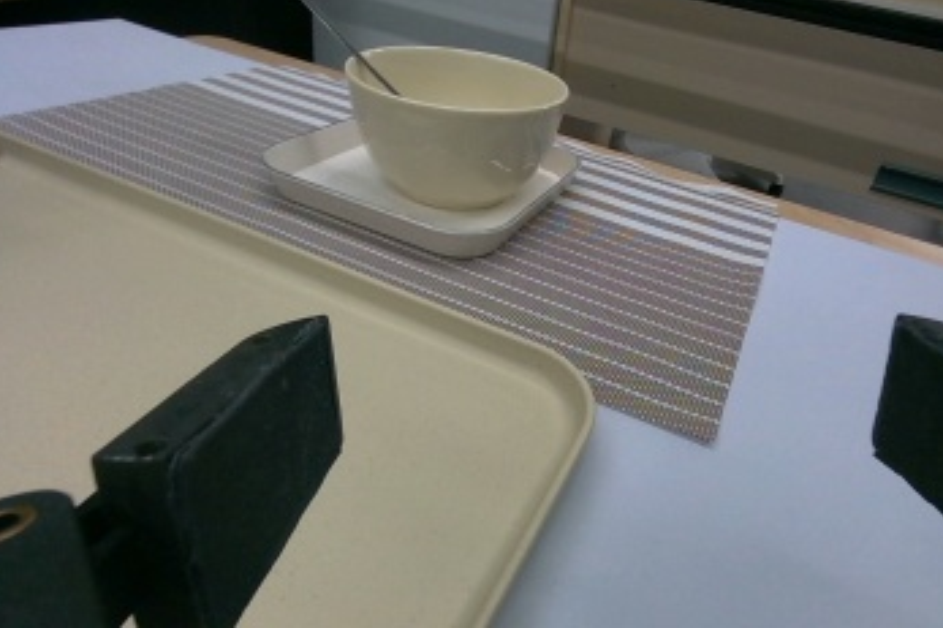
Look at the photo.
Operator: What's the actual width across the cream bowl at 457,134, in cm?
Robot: 10.0
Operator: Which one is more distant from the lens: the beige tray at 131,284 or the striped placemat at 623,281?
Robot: striped placemat
